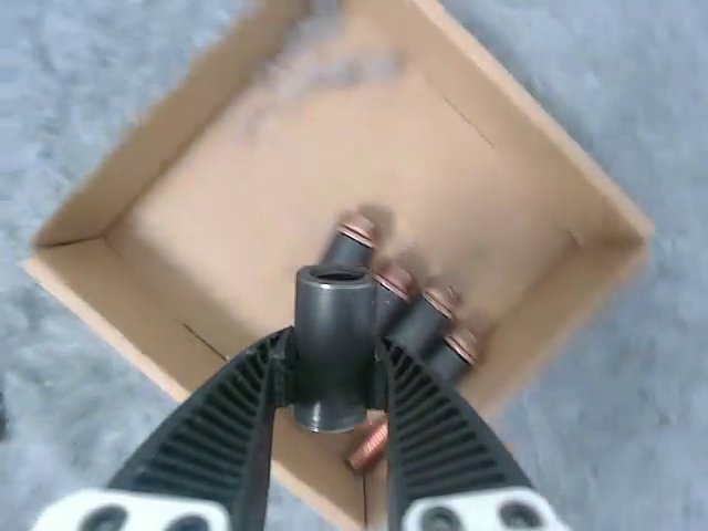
camera-to-spot at 149,302 distance (millimeters): 210
depth order the spot at 434,409 vs the spot at 37,466 - farther: spot at 37,466
camera depth of the spot at 429,91 (millimeters): 227
the spot at 323,55 distance from lens (millimeters): 225
the spot at 332,376 distance to camera (millimeters): 114
